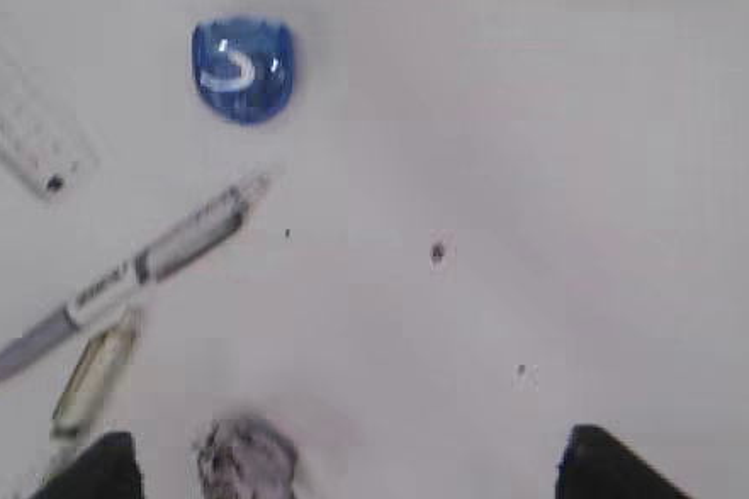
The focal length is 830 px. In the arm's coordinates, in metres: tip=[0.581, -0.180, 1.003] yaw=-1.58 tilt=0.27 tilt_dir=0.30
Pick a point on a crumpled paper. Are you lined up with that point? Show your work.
Crumpled paper: at (247, 467)
Going straight down, the gripper lands at: (378, 253)
Offset right in the picture: about -0.049 m
Offset up in the picture: about -0.077 m
Picture right, in the arm's axes = (cos(yaw), sin(yaw)) = (cos(-1.58), sin(-1.58)) = (-0.009, -1.000)
Picture up, in the arm's axes = (-sin(yaw), cos(yaw)) = (1.000, -0.009)
Move = offset right * picture right + offset up * picture up = -0.049 * (-0.009, -1.000) + (-0.077) * (1.000, -0.009) = (-0.077, 0.050) m
Target = tip + move = (0.581, -0.180) + (-0.077, 0.050) = (0.504, -0.130) m
Length of the move = sqrt((-0.077)^2 + 0.050^2) = 0.092 m
Lined up (within 0.02 m)? 0.092 >= 0.02, so no
